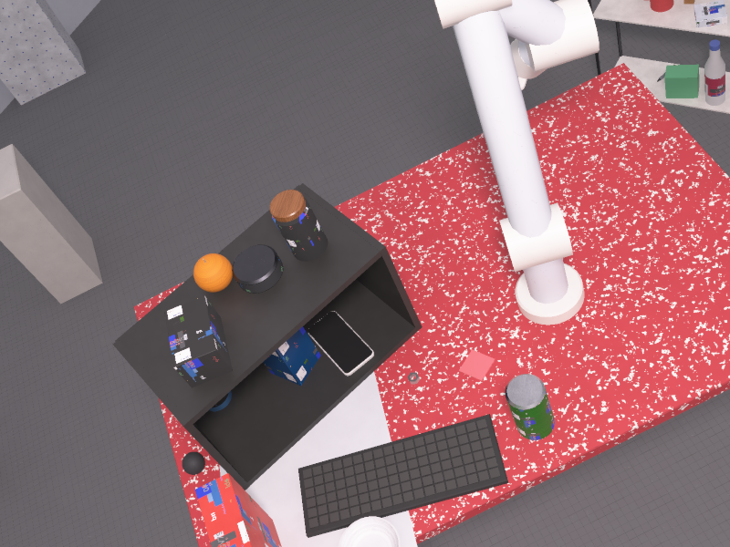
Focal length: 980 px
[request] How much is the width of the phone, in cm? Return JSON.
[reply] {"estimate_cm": 7}
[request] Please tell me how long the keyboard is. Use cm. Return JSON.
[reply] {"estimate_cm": 36}
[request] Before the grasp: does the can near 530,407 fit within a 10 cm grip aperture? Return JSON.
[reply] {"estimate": true}
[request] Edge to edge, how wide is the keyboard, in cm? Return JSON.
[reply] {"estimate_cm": 13}
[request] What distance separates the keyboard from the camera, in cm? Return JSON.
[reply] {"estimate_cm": 169}
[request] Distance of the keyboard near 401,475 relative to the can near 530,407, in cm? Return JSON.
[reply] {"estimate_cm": 27}
